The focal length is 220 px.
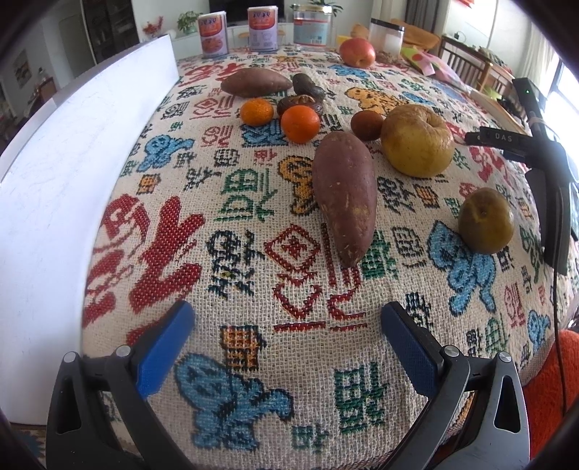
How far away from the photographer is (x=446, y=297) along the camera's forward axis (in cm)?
11.1

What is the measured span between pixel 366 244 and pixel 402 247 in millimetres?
36

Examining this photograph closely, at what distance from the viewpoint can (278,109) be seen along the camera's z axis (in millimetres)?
191

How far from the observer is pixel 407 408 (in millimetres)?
80

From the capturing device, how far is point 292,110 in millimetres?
160

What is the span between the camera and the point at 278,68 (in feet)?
0.959

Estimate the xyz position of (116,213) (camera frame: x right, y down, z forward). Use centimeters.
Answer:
(-13.9, -2.1, 14.3)

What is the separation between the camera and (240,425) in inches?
3.16

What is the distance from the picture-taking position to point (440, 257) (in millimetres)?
125

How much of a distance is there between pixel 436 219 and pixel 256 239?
0.434 ft

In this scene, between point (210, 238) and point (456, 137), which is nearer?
point (210, 238)

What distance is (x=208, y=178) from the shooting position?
0.520ft

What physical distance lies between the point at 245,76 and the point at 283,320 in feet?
0.817

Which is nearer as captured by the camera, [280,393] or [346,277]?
[280,393]

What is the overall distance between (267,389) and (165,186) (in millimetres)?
158

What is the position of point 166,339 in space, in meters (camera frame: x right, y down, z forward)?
(-0.050, 0.041, 0.076)

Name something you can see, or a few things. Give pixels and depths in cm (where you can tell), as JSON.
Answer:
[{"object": "small brown fruit", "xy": [366, 124], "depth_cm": 16.7}, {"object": "patterned tablecloth", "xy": [235, 203], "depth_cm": 14.7}, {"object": "long sweet potato", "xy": [345, 191], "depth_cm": 11.3}, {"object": "greenish-brown round fruit", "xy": [485, 220]}, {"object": "white board", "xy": [64, 203]}, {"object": "yellow wrinkled pear", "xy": [415, 140], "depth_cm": 12.7}]

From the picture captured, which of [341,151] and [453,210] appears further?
[453,210]
